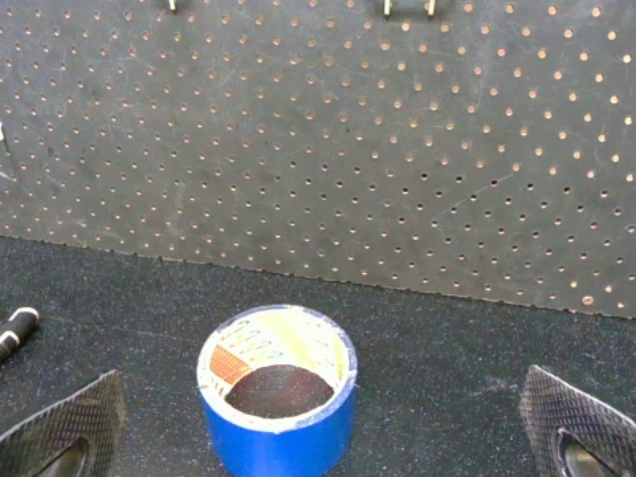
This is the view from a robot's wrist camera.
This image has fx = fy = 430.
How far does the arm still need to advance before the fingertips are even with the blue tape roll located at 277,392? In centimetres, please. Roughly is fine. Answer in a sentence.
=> The forward offset of the blue tape roll located at 277,392 from the gripper's fingertips along the gripper's axis is 11cm.
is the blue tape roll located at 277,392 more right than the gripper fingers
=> Nope
